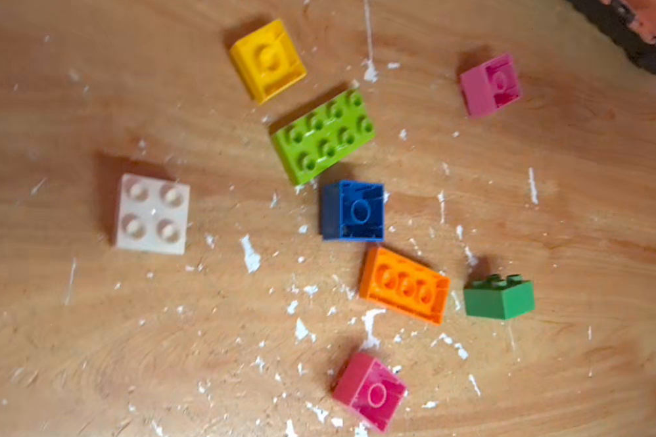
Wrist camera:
How broad is the orange brick at (402, 285)? Report lengths in millimetres.
Answer:
32 millimetres
Ignore everything else; how wide is the blue brick at (350, 200)? Report lengths in millimetres.
Answer:
39 millimetres
Tell me how far it is between the blue brick at (350, 200) and the small magenta brick at (367, 389). Report lengths in millimetres.
Answer:
106 millimetres
